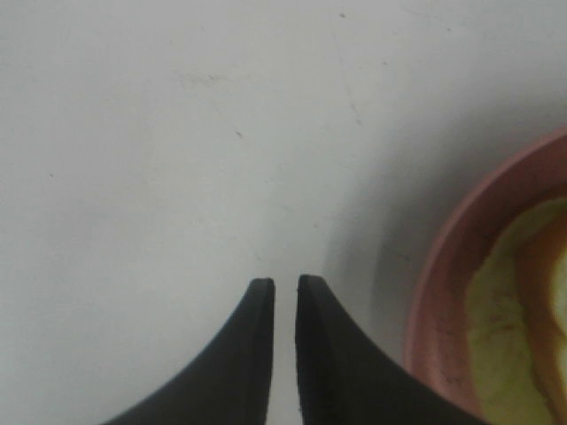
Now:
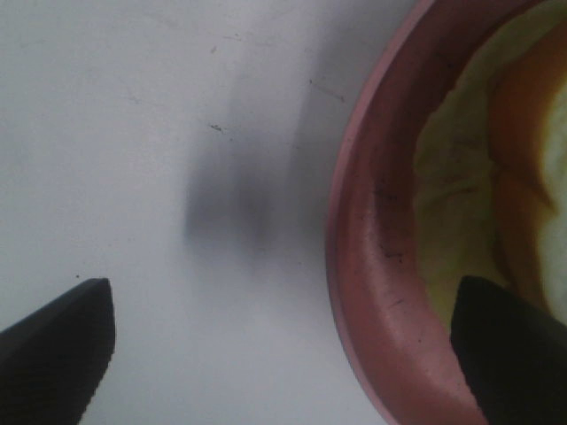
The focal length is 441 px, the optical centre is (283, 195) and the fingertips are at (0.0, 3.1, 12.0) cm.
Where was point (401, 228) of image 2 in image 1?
[458, 358]
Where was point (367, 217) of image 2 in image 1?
[432, 347]
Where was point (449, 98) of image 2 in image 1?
[487, 261]
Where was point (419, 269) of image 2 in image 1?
[475, 390]
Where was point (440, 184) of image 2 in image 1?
[486, 323]
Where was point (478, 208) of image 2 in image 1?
[516, 341]
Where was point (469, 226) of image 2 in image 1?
[510, 354]
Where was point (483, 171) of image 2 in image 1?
[516, 313]
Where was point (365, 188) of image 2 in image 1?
[430, 326]
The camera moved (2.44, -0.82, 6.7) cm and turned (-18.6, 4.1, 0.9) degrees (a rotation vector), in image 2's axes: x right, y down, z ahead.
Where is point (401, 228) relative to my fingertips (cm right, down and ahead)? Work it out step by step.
Same point in image 1: (458, 358)
Lens distortion: small, but the point shifts too little to triangulate reliably
Depth ≈ 15.8 cm
Right of the camera = (x − centre x) × depth ÷ focal length = (401 − 283) × 15.8 ÷ 441 = 4.2 cm
Down from the camera = (y − centre y) × depth ÷ focal length = (228 − 195) × 15.8 ÷ 441 = 1.2 cm
From the fingertips = (right, down, depth) − fingertips = (4.2, 1.2, 15.8) − (0.0, 3.1, 12.0) = (4.2, -1.9, 3.8) cm
Between the fingers? no
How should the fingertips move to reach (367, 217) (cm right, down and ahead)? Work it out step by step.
Same point in image 1: (432, 347)
Lens distortion: small, but the point shifts too little to triangulate reliably
Depth ≈ 15.4 cm
Right of the camera = (x − centre x) × depth ÷ focal length = (367 − 283) × 15.4 ÷ 441 = 2.9 cm
Down from the camera = (y − centre y) × depth ÷ focal length = (217 − 195) × 15.4 ÷ 441 = 0.8 cm
From the fingertips = (right, down, depth) − fingertips = (2.9, 0.8, 15.4) − (0.0, 3.1, 12.0) = (2.9, -2.3, 3.4) cm
Between the fingers? no
